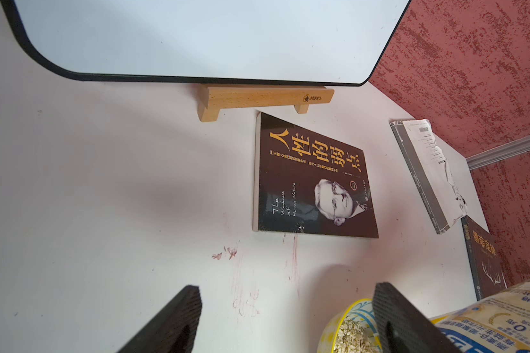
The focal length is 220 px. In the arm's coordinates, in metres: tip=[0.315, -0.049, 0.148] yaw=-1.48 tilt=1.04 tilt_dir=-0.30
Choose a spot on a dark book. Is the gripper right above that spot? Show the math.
Dark book: at (312, 196)
Spot straight below the gripper: (205, 288)
Offset right in the picture ≈ 0.119 m
Offset up in the picture ≈ 0.102 m
Picture right, in the arm's axes = (cos(yaw), sin(yaw)) = (cos(-1.48), sin(-1.48)) = (0.091, -0.996)
Picture up, in the arm's axes = (-sin(yaw), cos(yaw)) = (0.996, 0.091)
Move = offset right × picture right + offset up × picture up = 0.119 × (0.091, -0.996) + 0.102 × (0.996, 0.091) = (0.112, -0.109) m
Target = tip + move = (0.315, -0.049) + (0.112, -0.109) = (0.427, -0.158) m
Distance to move = √(0.112² + (-0.109)²) = 0.156 m
Lined up (within 0.02 m)? 0.156 ≥ 0.02, so no
